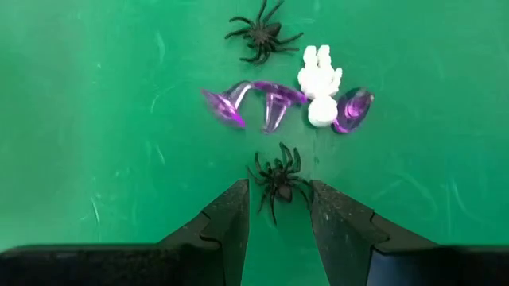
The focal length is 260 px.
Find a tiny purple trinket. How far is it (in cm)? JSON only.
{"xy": [354, 102], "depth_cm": 11.6}
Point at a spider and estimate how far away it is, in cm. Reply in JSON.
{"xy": [260, 32], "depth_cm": 12.1}
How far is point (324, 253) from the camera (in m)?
0.09
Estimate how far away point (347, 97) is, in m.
0.12
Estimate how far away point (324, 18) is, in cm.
12.4
